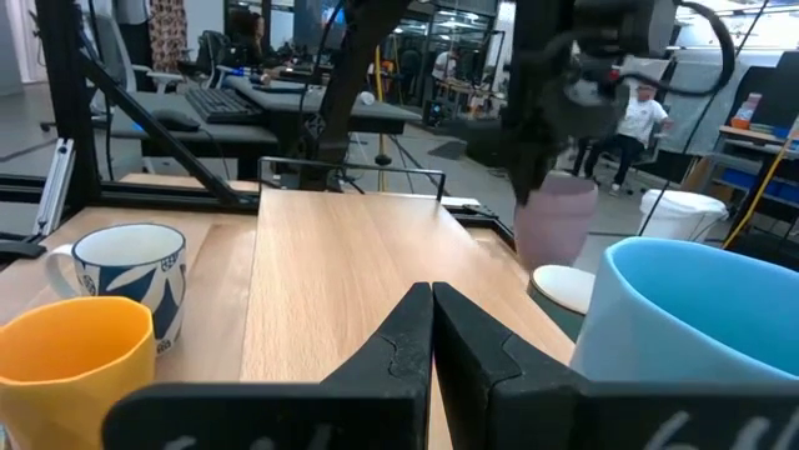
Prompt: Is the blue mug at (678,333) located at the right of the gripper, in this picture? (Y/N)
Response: Y

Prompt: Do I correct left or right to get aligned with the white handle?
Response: The white handle? left.

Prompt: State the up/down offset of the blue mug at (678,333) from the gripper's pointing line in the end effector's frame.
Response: That's 0.7 cm down, gripper frame.

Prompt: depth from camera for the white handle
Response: Depth: 35.5 cm.

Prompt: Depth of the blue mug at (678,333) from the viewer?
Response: 10.6 cm from the camera.

